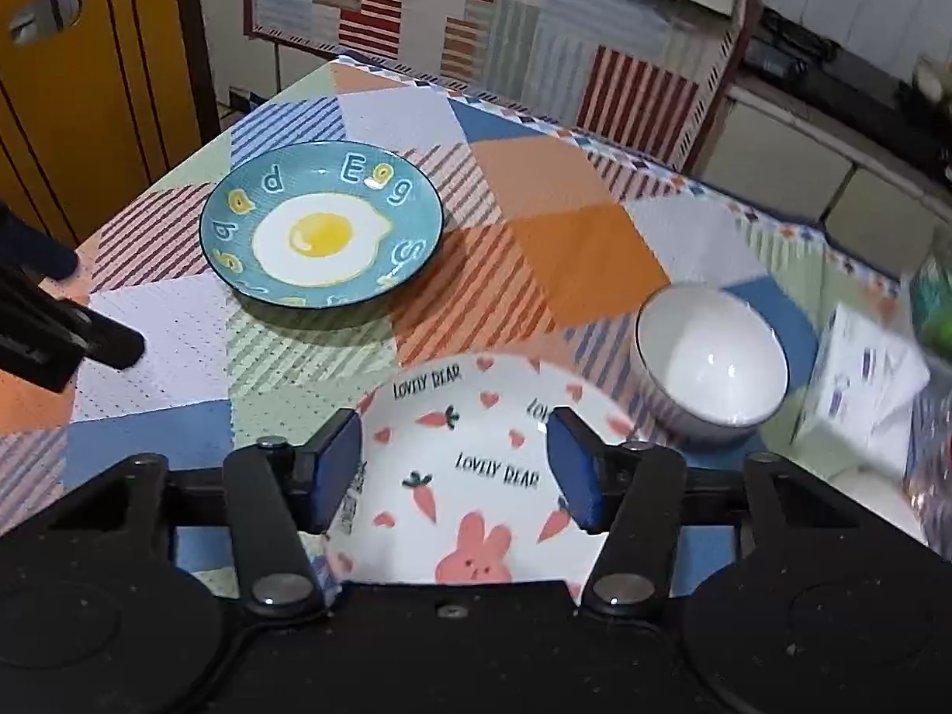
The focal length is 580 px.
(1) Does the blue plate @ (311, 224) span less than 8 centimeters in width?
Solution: no
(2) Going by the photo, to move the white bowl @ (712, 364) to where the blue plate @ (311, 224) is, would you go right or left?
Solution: left
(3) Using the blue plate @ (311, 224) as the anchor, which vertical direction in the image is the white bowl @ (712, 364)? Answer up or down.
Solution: down
